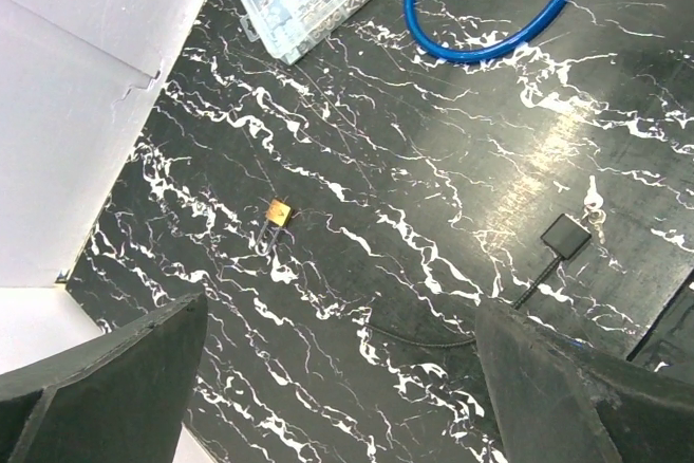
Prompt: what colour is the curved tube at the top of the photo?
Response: it's blue.

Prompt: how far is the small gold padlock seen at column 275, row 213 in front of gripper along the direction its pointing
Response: roughly 323 millimetres

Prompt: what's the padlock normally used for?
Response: locking things shut

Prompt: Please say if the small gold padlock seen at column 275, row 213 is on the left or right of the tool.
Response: left

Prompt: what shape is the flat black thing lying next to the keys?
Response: roughly square

